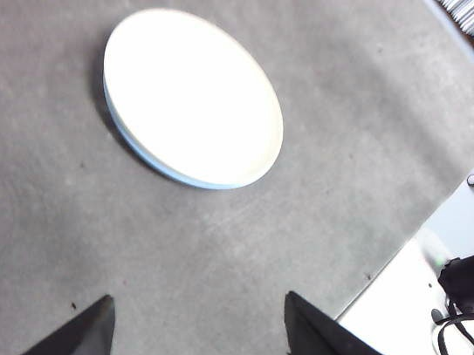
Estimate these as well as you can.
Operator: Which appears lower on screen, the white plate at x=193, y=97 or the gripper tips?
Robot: the gripper tips
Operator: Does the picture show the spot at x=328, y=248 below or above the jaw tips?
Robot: above
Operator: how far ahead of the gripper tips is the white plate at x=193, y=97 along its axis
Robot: 14.1 inches
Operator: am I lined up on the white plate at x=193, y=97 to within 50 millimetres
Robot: yes
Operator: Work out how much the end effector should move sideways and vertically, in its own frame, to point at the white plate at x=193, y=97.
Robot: 0.4 inches left; 1.3 inches up
